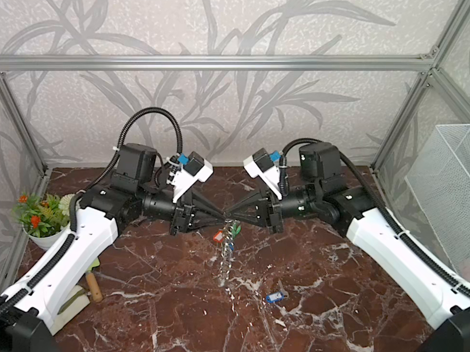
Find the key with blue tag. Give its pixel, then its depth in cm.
(278, 296), 92.7 cm
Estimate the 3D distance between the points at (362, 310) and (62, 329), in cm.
75.7
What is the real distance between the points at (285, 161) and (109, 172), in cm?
31.5
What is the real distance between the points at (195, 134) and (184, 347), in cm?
67.2
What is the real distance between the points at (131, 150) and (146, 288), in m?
0.470
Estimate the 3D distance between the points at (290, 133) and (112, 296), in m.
0.767
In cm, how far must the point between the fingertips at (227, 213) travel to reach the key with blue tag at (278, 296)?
36.2
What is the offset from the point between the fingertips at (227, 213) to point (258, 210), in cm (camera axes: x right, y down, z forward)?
5.8, -0.8, -2.1
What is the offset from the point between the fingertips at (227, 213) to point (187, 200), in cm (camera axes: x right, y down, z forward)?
-7.6, -2.7, -4.6
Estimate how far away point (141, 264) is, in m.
0.996
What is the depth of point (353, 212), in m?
0.555
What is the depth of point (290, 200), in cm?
64.8
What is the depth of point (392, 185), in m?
1.226
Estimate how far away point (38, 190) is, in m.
1.224
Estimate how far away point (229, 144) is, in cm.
122.6
